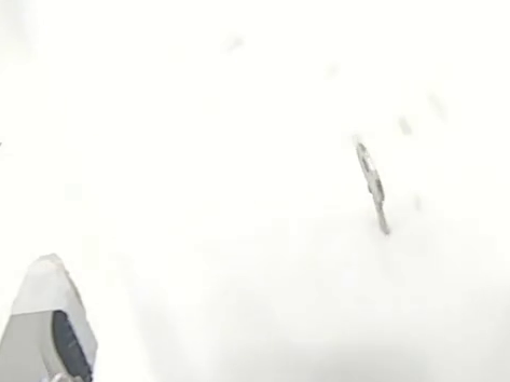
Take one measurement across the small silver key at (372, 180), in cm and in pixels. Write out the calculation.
Actual span ≈ 3.4 cm
Edge pixels: (359, 139), (390, 233)
Apparent span = √((390 − 359)² + (233 − 139)²) = 99 px
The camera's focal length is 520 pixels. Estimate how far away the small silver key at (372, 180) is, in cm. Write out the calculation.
Depth = focal length × actual span ÷ apparent span = 520 × 3.4 ÷ 99 = 17.9 cm
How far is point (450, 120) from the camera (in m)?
0.175
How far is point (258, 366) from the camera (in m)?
0.166
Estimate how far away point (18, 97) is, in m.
0.209
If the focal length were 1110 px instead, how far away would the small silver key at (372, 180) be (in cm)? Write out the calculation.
Depth = focal length × actual span ÷ apparent span = 1110 × 3.4 ÷ 99 = 38.1 cm
